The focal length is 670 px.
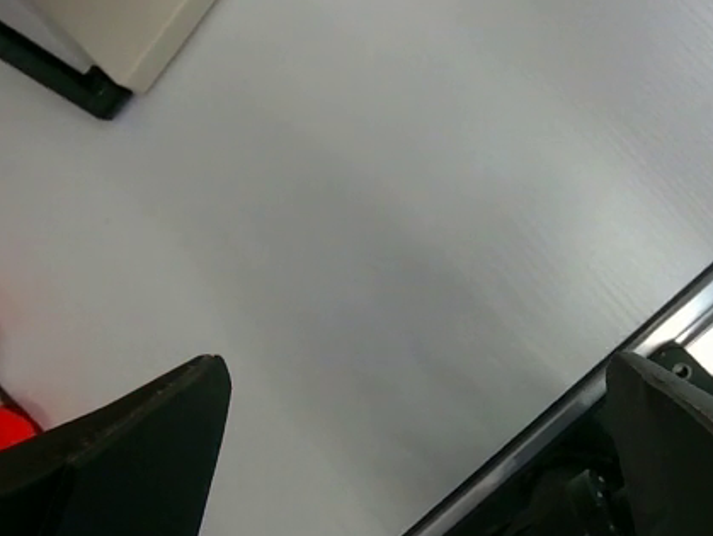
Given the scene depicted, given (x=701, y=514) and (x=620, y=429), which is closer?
(x=701, y=514)

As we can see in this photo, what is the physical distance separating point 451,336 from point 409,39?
165 millimetres

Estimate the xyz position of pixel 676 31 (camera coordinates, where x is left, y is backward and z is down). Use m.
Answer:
(-0.165, -0.332, -0.122)

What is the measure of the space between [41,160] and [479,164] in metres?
0.267

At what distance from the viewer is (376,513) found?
0.397 m

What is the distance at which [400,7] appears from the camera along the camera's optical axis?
14.31 inches

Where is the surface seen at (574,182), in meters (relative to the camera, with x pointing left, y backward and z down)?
(-0.118, -0.351, -0.046)

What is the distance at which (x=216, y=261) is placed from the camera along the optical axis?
404mm

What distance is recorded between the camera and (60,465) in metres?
0.087

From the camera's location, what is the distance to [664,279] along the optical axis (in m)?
0.345

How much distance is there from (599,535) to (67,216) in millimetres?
351

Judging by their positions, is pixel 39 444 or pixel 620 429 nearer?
pixel 39 444

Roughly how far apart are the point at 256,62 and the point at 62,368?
22.9 centimetres

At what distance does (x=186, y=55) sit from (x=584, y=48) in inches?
8.80

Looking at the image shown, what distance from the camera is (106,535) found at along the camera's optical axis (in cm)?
9.5

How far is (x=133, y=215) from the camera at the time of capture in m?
0.413

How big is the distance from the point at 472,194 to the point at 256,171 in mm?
126

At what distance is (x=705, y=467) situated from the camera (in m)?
0.093

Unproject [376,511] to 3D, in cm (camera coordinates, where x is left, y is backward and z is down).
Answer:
(-1.3, -39.7, 14.7)

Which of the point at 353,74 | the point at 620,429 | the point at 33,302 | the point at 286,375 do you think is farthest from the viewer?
the point at 33,302

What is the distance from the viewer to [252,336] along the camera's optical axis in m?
0.404

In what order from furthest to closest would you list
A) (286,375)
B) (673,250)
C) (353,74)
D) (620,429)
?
(286,375) > (353,74) > (673,250) > (620,429)

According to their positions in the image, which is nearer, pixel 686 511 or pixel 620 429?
pixel 686 511
